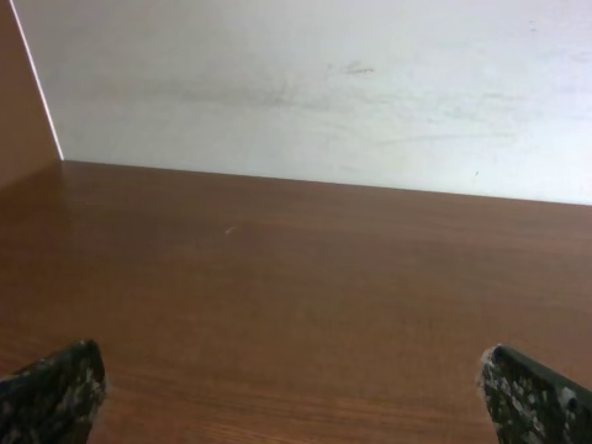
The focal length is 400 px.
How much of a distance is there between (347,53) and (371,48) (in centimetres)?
3.4

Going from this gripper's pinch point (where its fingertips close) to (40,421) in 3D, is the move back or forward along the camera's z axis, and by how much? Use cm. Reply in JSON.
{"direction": "back", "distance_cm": 1.9}

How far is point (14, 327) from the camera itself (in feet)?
1.15

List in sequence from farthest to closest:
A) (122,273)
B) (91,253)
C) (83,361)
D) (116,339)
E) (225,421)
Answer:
(91,253) → (122,273) → (116,339) → (225,421) → (83,361)

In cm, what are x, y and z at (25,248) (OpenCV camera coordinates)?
(-31.1, 3.0, 46.2)

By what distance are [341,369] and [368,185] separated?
36.3 cm

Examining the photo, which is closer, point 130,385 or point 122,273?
point 130,385

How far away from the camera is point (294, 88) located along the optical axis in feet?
1.91

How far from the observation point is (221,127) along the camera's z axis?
25.05 inches

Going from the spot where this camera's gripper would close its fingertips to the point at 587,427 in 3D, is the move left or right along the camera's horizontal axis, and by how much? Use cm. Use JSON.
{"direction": "right", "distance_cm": 4.7}

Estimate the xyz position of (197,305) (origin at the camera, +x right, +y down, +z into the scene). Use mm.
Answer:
(-92, 78, 378)

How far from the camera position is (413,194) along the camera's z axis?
1.965 ft

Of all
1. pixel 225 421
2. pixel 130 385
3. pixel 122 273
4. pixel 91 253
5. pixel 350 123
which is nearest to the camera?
pixel 225 421

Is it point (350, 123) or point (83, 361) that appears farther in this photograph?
point (350, 123)

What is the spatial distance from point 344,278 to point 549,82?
380 mm

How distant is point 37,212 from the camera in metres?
0.54

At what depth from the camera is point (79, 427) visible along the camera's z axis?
0.296 feet

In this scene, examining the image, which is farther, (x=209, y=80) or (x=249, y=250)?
(x=209, y=80)

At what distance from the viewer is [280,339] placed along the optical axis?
1.115 feet

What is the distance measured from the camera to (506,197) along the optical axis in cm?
58.7

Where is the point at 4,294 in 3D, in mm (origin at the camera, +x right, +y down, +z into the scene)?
(-283, 70, 390)

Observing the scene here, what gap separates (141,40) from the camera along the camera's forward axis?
59.5 cm

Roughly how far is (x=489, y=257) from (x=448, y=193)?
6.81 inches

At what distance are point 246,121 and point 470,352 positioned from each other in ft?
1.49

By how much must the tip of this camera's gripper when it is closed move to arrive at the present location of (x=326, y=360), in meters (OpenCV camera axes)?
(0.024, 0.077, 0.224)

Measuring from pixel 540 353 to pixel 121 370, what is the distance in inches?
13.29

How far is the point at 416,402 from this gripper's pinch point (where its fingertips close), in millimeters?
230
